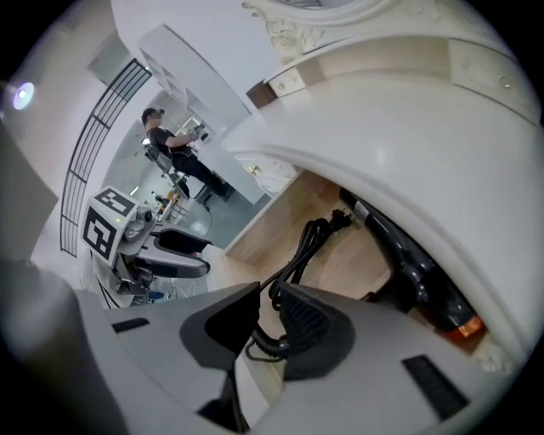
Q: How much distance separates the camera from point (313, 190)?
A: 22.8 centimeters
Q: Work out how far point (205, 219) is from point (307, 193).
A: 219.6 centimeters
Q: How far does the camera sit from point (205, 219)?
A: 205.9 centimeters
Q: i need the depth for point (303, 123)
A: 16.0 centimeters
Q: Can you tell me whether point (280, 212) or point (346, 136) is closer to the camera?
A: Point (346, 136)
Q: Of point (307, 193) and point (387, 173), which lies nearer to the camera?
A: Point (387, 173)
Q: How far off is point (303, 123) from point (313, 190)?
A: 11.5 centimeters
